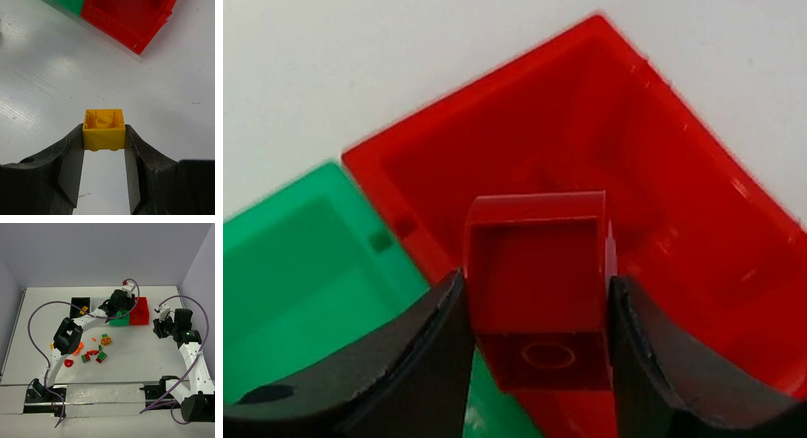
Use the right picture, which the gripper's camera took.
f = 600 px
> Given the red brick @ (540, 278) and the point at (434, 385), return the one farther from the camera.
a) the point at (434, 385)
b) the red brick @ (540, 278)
b
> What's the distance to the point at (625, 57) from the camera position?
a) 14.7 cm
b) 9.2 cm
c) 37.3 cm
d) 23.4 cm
d
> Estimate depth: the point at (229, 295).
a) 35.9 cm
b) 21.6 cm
b
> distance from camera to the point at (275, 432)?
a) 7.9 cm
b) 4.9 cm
b
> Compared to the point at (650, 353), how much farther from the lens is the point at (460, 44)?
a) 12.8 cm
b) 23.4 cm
b
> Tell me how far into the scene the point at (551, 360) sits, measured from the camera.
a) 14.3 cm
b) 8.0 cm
a
